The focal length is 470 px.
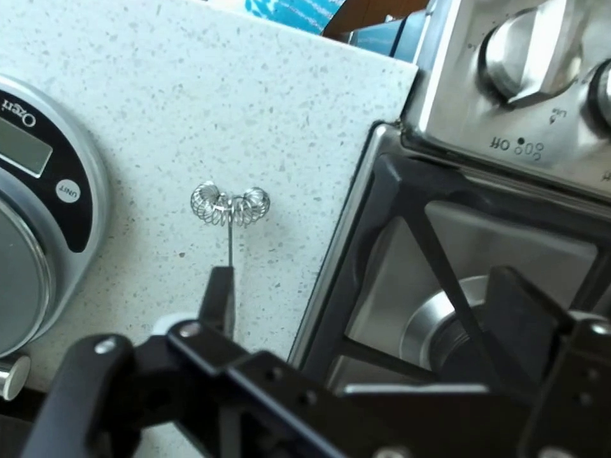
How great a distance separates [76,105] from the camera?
28.4 cm

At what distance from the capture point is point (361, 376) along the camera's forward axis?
34.1 centimetres

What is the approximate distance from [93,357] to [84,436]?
23mm

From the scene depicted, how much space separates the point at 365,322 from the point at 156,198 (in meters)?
0.17

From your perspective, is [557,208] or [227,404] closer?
[227,404]

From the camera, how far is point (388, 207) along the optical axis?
275 millimetres

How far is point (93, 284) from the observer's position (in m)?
0.33

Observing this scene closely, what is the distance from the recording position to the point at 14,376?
333 mm

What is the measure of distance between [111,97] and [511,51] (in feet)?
0.76

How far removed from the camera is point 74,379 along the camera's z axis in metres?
0.09

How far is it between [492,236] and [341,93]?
0.13 m

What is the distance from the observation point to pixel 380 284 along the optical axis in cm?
31.5

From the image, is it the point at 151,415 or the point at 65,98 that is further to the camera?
the point at 65,98

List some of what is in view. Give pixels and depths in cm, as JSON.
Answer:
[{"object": "stove plate", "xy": [380, 273], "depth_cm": 30.9}]

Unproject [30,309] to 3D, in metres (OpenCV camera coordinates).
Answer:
(-0.180, 0.053, 0.294)

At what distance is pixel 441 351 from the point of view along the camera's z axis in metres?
0.34

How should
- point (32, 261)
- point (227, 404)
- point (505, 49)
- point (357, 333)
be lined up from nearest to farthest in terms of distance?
point (227, 404)
point (505, 49)
point (32, 261)
point (357, 333)

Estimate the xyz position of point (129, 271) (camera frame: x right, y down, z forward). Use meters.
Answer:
(-0.128, 0.031, 0.330)
